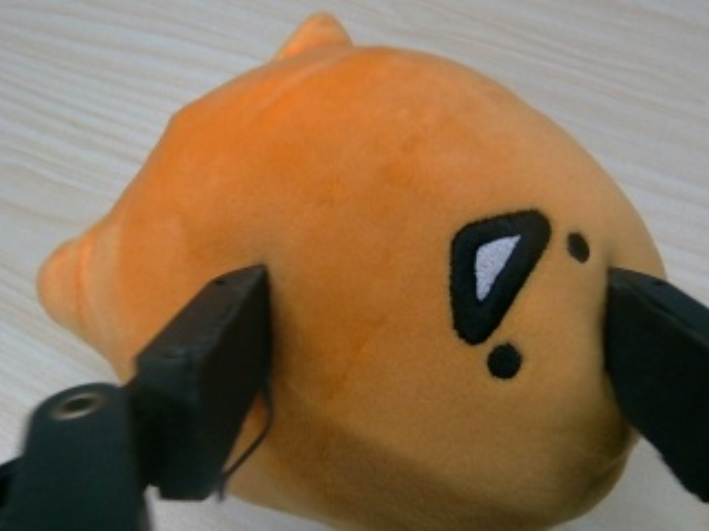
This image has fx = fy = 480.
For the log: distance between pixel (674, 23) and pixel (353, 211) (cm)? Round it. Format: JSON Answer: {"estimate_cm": 25}
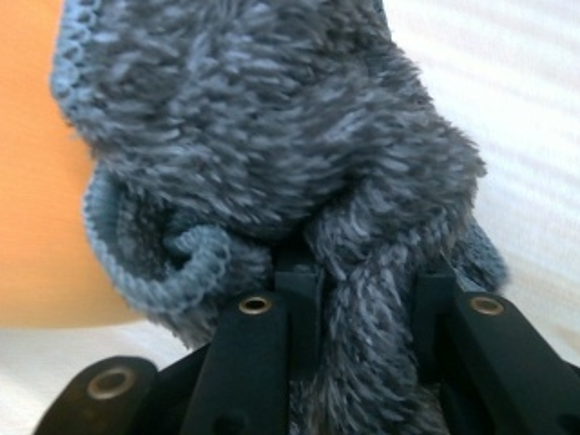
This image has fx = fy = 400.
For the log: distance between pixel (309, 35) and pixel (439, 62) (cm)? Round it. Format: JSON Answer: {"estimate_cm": 10}
